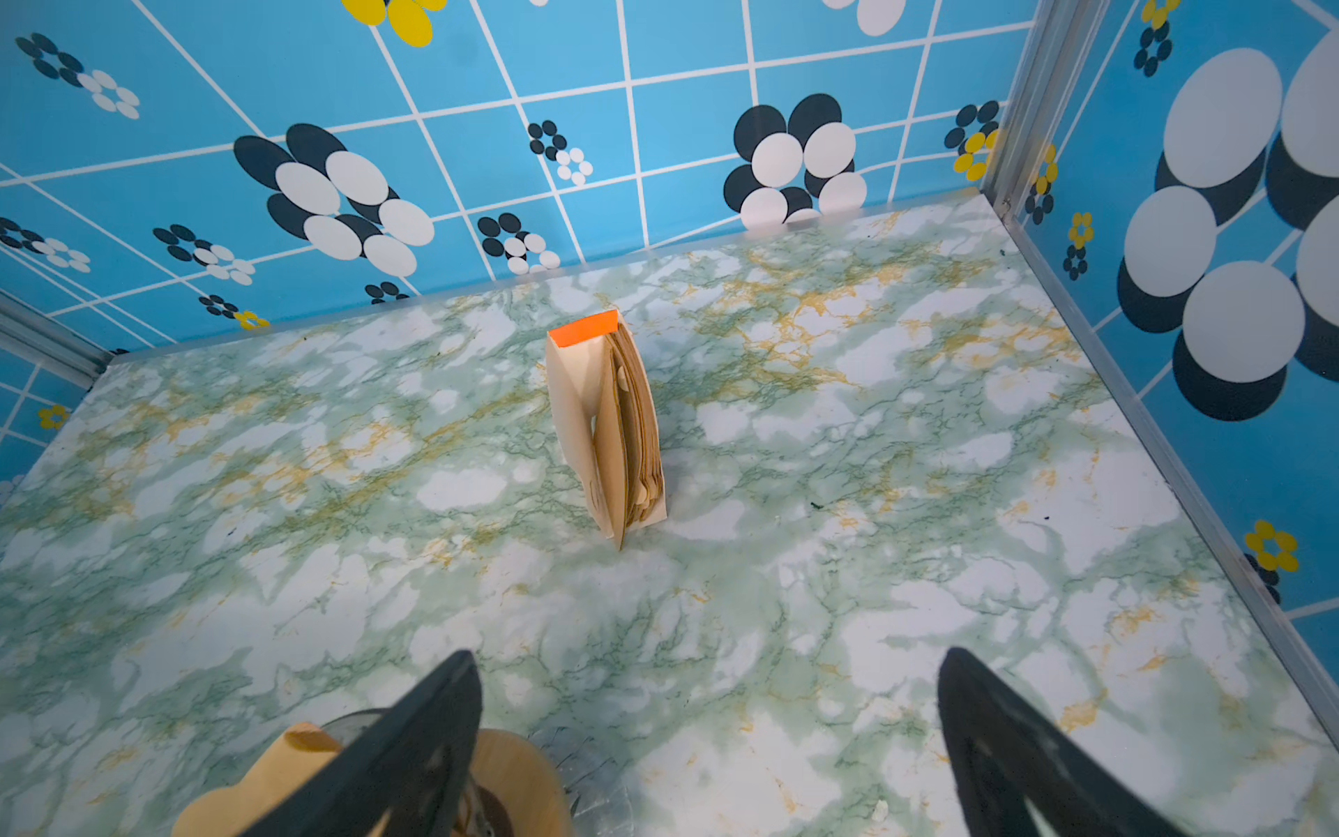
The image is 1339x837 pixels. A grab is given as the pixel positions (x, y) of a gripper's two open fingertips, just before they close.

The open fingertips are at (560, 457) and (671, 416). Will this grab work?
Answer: Yes

